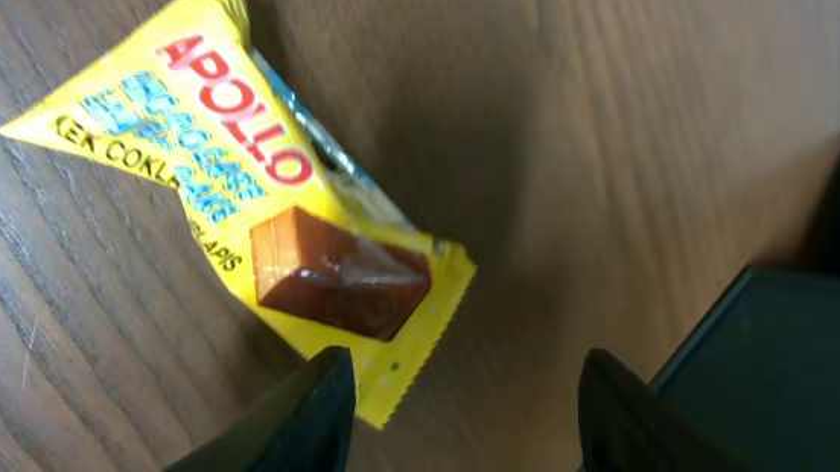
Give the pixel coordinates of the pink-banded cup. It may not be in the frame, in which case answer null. null
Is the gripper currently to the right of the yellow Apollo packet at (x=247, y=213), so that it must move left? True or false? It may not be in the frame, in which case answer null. True.
